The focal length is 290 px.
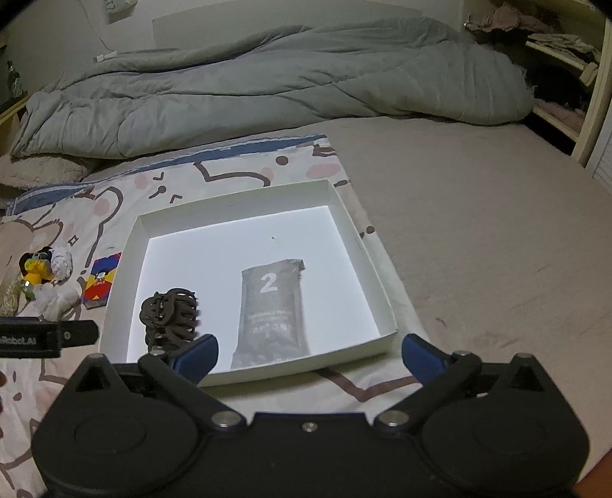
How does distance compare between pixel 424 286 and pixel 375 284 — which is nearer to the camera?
pixel 375 284

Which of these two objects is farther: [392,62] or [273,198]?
[392,62]

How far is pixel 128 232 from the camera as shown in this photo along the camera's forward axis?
44.5cm

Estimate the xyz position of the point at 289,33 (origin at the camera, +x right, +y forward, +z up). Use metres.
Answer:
(-0.069, 0.859, 0.821)

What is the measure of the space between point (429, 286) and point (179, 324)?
0.32m

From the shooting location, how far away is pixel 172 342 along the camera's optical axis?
0.875 feet

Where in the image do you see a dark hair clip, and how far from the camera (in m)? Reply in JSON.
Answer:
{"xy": [170, 317], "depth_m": 0.272}

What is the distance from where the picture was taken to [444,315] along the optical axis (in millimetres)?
326

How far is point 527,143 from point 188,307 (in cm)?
104.5

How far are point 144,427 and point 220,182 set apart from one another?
52.0cm

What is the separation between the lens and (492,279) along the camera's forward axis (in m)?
0.36

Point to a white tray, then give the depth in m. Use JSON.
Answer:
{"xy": [229, 203], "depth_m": 0.429}

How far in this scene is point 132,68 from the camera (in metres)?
0.71

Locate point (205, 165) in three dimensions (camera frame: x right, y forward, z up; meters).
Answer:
(-0.206, 0.545, 0.174)

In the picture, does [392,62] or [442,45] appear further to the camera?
[442,45]

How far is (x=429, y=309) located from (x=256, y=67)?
754 mm

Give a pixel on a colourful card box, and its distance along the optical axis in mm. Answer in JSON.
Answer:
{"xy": [101, 283], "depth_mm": 349}

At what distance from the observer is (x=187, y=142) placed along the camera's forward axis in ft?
2.23

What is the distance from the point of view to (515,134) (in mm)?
730

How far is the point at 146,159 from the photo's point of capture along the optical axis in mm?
671
